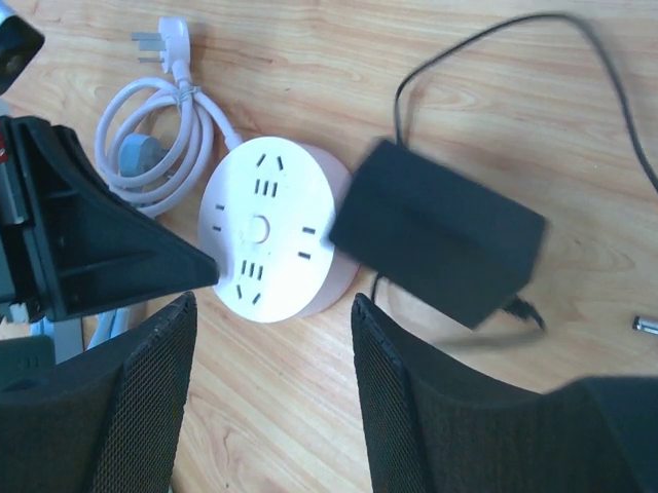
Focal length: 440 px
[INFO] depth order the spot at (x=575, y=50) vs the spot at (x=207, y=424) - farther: the spot at (x=207, y=424)
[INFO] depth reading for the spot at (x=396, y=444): 0.083 metres
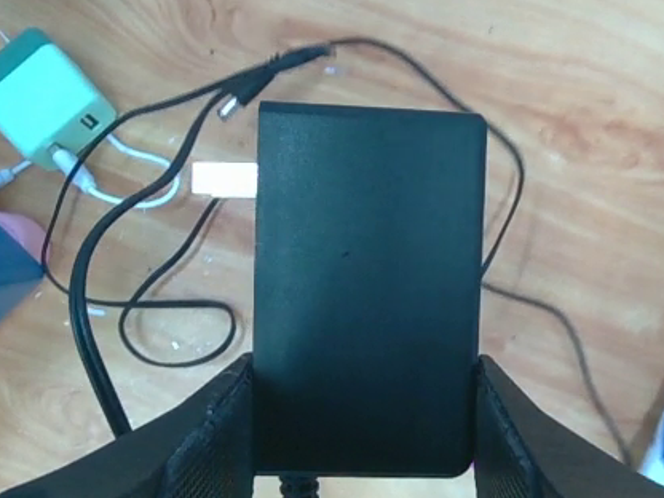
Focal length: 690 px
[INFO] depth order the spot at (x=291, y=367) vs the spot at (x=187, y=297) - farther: the spot at (x=187, y=297)
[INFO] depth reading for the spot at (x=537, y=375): 0.295 metres
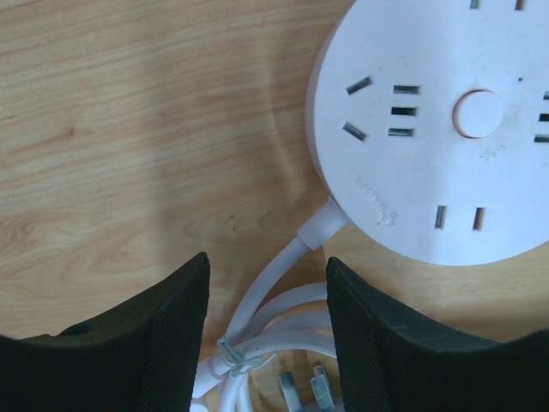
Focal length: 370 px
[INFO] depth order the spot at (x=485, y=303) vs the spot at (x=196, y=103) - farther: the spot at (x=485, y=303)
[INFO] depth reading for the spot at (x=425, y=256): 0.125 metres
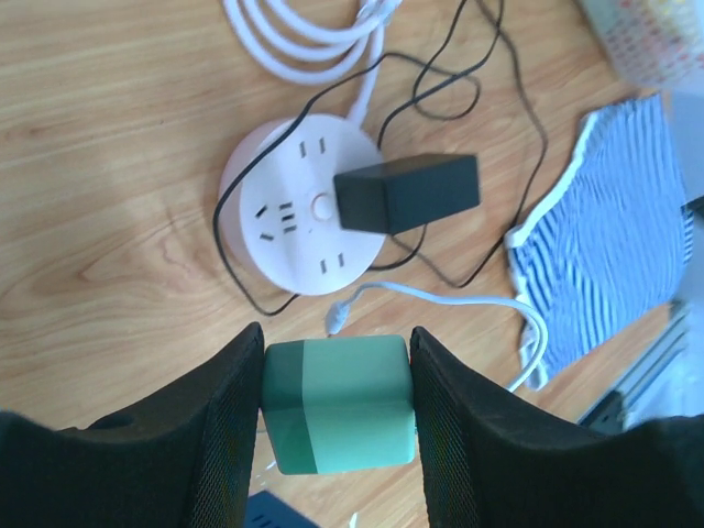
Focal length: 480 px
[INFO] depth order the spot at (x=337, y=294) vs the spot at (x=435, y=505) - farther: the spot at (x=337, y=294)
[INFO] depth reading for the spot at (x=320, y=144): 0.258 metres
